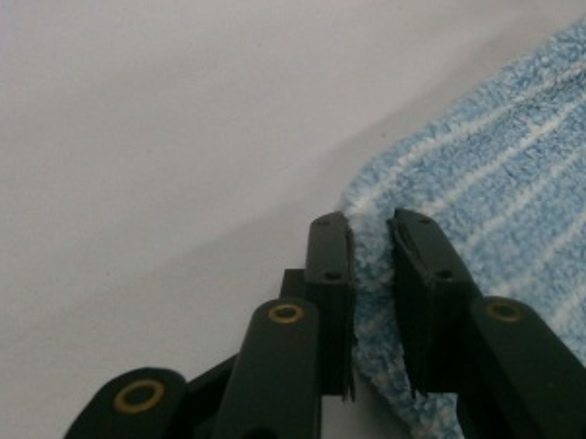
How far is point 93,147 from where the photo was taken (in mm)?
120

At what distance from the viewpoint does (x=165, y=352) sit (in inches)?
3.94

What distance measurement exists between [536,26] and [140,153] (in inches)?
6.65

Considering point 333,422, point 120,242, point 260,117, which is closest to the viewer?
point 333,422

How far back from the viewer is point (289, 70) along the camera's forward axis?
14.2 centimetres

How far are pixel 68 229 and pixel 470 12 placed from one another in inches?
6.66

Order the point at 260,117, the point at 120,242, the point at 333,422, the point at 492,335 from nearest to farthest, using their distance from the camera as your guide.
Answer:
the point at 492,335 < the point at 333,422 < the point at 120,242 < the point at 260,117

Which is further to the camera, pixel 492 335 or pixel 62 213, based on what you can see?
pixel 62 213

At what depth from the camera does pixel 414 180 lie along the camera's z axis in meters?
0.10

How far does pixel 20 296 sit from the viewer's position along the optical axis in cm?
10.1

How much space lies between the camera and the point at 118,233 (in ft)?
0.36

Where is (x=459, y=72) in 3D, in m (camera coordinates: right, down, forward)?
(0.063, -0.055, 0.153)

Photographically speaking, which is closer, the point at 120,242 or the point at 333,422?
the point at 333,422

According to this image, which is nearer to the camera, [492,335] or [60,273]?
[492,335]

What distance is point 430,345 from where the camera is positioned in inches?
2.69

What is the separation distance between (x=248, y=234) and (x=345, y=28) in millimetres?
91

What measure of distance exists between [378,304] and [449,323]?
0.02 metres

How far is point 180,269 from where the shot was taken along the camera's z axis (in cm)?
10.9

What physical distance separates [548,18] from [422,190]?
13.9 centimetres

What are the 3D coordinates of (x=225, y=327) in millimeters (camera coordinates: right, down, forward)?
(-16, 27, 104)

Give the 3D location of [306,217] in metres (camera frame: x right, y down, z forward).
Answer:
(0.004, -0.001, 0.120)

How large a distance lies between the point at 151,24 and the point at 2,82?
4.7 centimetres

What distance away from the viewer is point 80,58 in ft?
0.43
